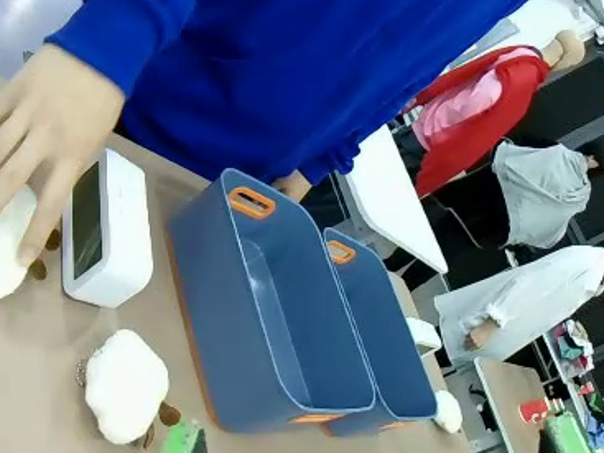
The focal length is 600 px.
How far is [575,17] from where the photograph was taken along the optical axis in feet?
14.24

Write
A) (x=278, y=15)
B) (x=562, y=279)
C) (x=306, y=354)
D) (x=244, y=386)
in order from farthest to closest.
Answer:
(x=562, y=279) > (x=306, y=354) > (x=278, y=15) > (x=244, y=386)

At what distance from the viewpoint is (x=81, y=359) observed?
18.57 inches

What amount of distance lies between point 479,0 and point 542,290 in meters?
1.94

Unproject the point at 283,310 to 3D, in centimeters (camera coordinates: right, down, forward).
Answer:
(-2.5, 11.0, 78.5)

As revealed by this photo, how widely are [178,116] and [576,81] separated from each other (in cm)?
459.6

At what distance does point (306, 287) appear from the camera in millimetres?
770

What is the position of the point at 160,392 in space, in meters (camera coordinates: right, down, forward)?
(-0.123, 0.139, 0.487)

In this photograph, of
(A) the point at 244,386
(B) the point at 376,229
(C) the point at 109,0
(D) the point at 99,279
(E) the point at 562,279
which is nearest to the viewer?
(C) the point at 109,0

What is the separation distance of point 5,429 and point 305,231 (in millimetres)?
483

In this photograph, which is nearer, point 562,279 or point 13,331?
point 13,331

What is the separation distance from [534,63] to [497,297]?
1.04 metres

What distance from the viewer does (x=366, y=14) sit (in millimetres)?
673

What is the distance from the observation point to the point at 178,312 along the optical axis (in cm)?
61.3

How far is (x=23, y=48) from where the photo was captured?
180.8 cm

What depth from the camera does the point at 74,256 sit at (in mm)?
498

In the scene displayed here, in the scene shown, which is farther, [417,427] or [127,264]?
[417,427]

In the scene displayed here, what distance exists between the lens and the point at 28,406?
402 mm

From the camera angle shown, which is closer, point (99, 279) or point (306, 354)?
point (99, 279)

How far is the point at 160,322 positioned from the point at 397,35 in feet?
1.44

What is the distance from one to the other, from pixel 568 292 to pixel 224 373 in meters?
2.14

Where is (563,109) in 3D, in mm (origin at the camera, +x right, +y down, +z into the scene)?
(2148, -1010, 4584)

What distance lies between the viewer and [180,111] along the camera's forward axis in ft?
2.58
